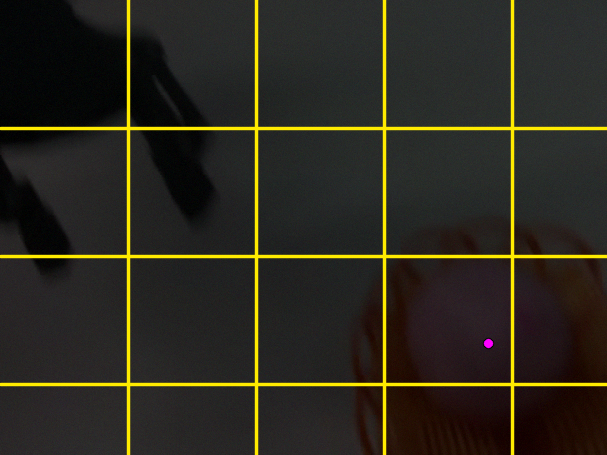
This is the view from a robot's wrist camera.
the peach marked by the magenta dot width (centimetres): 6.1
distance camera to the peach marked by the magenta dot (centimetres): 27.3
